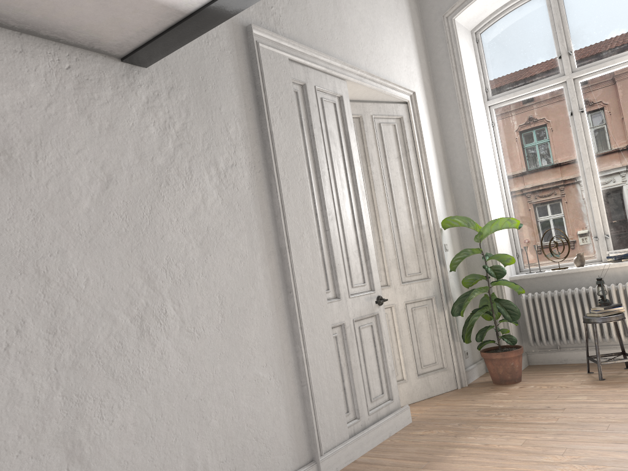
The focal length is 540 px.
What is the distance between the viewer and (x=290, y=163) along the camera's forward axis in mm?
3675

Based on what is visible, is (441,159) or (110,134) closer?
(110,134)

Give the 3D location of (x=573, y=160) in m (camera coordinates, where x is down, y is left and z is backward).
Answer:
(-0.82, -2.68, -5.61)

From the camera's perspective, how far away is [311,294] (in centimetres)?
361

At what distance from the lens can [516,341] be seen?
4985 mm

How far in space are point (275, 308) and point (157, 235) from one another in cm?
92

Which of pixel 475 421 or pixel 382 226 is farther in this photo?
pixel 382 226

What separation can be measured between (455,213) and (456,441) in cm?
278

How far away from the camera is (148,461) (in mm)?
2455

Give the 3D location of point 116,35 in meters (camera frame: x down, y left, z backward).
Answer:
(-0.93, 0.90, -2.48)

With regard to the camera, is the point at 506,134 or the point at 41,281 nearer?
the point at 41,281

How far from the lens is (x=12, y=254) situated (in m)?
2.14

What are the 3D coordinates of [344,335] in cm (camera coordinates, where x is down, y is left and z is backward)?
(68, -22, -388)

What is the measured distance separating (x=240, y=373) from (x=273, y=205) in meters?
1.08

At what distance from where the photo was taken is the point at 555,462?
10.0ft

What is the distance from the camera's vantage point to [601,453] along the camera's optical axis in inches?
121

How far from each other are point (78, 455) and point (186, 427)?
56cm

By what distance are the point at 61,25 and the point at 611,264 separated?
497cm

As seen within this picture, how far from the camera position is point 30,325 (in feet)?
7.06

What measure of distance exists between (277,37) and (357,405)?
2625 mm

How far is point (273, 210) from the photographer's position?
3.45 meters

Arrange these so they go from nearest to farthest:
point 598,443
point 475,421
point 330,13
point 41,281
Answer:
point 41,281 → point 598,443 → point 475,421 → point 330,13

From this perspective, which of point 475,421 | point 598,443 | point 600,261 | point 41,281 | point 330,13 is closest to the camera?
point 41,281
